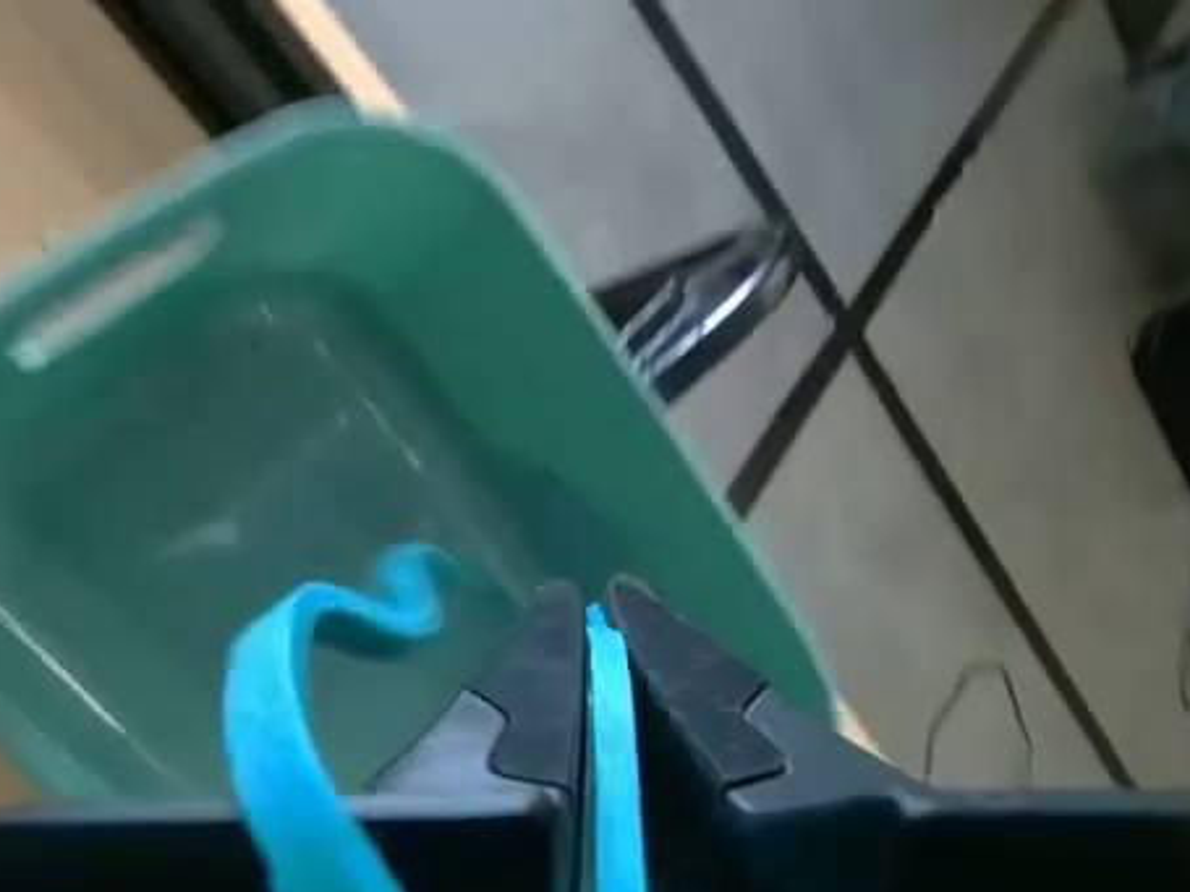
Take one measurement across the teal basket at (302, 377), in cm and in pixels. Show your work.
True size ≈ 11.5 cm
Opposite edges: (20, 762), (623, 366)
Size in the image = √((623 - 20)² + (762 - 366)²) = 721 px
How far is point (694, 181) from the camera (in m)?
1.538
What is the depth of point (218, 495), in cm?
15.6
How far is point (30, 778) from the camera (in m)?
0.130
